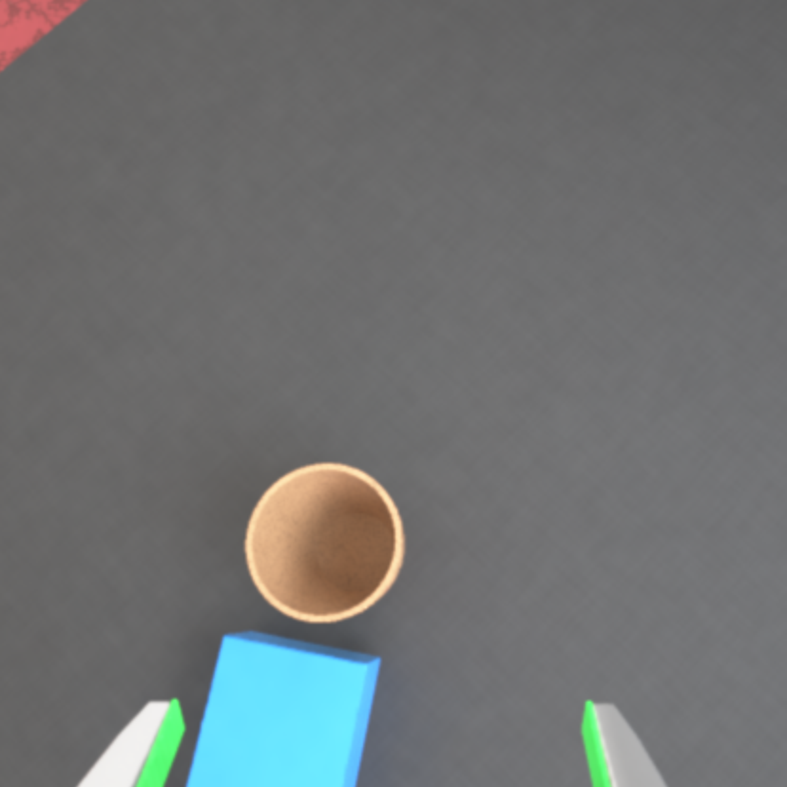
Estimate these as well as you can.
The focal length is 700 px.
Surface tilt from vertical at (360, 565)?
90°.
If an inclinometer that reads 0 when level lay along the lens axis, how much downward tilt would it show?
72°.
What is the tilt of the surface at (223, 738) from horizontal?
0°.
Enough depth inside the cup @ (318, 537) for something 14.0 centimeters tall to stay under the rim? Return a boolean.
False
